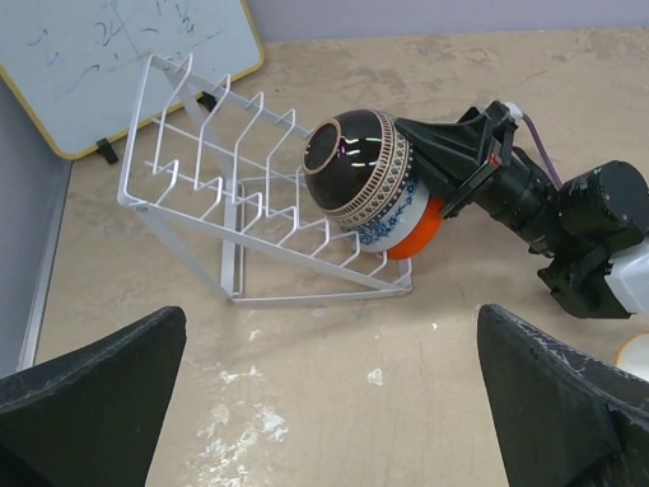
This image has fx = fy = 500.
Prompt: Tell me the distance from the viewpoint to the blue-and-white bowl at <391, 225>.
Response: 0.458m

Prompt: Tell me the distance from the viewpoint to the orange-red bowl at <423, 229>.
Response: 0.478m

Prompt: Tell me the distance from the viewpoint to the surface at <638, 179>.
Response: 0.392m

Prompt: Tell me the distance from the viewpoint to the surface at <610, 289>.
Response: 0.424m

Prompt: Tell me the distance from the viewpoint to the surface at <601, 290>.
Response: 0.432m

